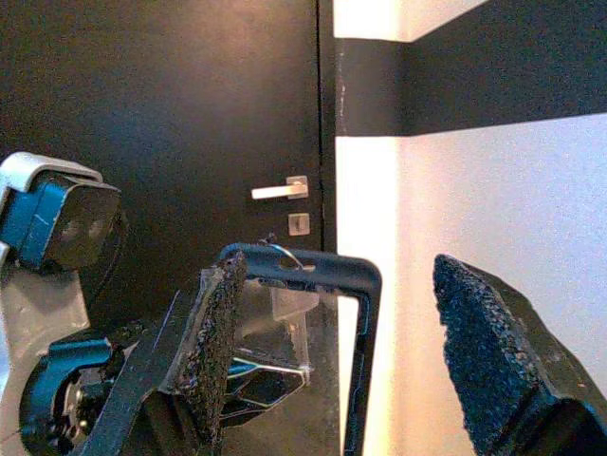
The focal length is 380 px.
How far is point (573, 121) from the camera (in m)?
0.583
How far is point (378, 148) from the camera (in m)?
0.948
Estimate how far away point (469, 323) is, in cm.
8.9
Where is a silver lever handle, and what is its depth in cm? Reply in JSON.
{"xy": [296, 189], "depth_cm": 89.3}
